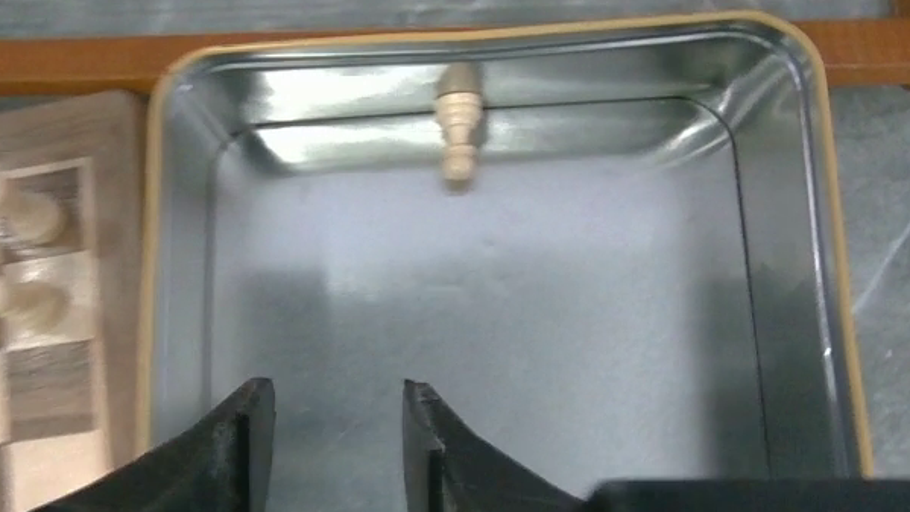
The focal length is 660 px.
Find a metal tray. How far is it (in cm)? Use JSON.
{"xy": [608, 297], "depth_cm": 22.1}
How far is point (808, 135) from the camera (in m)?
0.177
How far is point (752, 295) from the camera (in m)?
0.214
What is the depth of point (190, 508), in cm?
8.4
